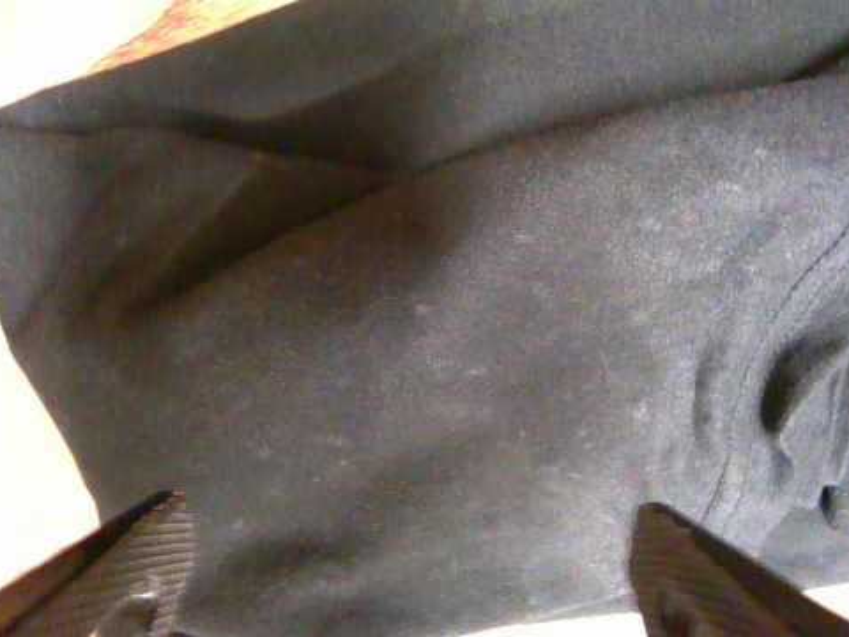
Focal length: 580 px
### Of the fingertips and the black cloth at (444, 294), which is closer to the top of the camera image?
The black cloth at (444, 294).

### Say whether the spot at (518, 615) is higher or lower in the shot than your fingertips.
Lower.

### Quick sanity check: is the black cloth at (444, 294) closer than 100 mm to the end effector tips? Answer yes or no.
Yes.

